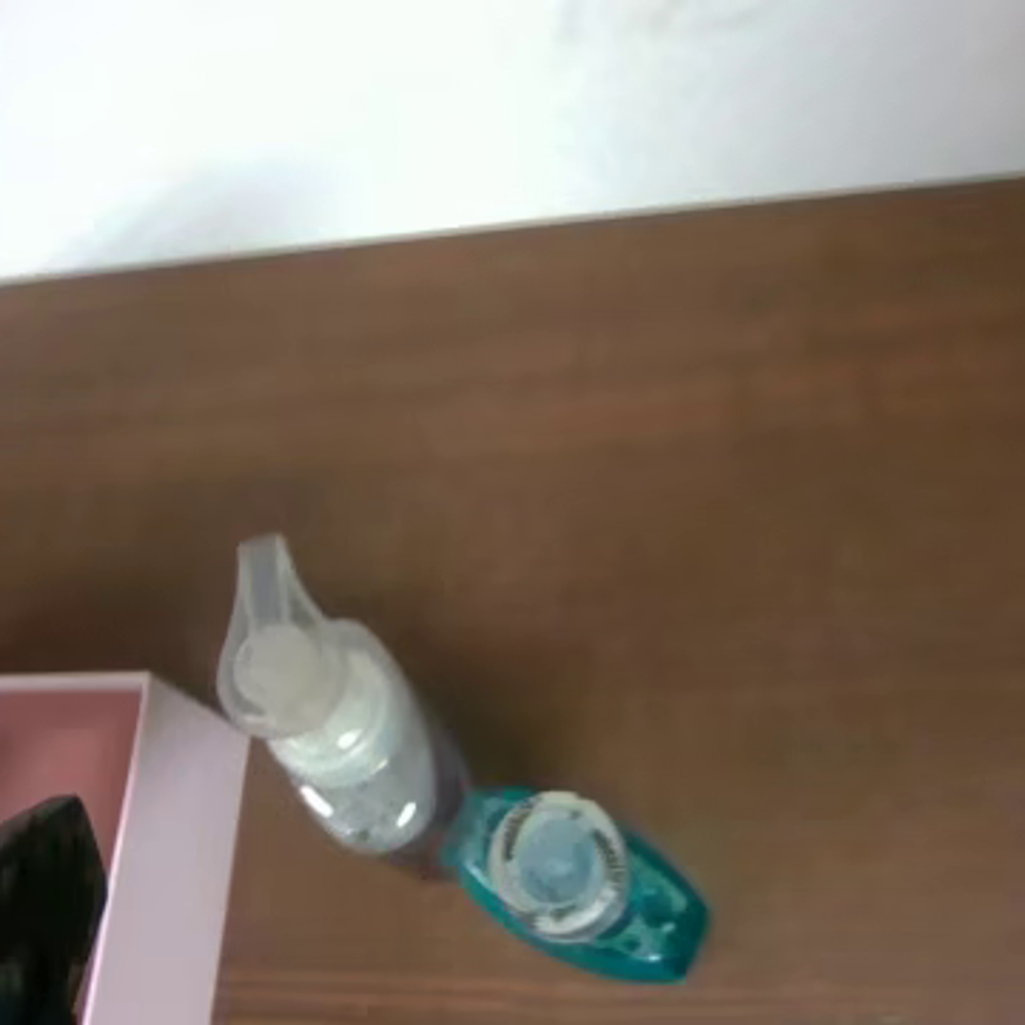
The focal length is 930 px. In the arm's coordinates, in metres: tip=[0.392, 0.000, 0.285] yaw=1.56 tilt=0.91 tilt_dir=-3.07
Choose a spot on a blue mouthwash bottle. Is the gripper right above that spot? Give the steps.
Blue mouthwash bottle: at (565, 878)
Where the gripper would land: (603, 924)
Error right in the image ≈ -0.008 m
Error up in the image ≈ 0.010 m
Image right, in the arm's axes = (cos(yaw), sin(yaw)) = (cos(1.56), sin(1.56)) = (0.011, 1.000)
Image up, in the arm's axes = (-sin(yaw), cos(yaw)) = (-1.000, 0.011)
Move = error right × image right + error up × image up = -0.008 × (0.011, 1.000) + 0.010 × (-1.000, 0.011) = (-0.010, -0.008) m
Target = tip + move = (0.392, 0.000) + (-0.010, -0.008) = (0.382, -0.008) m
Length of the move = √((-0.010)² + (-0.008)²) = 0.013 m
Lined up (within 0.02 m)? 0.013 < 0.02, so yes
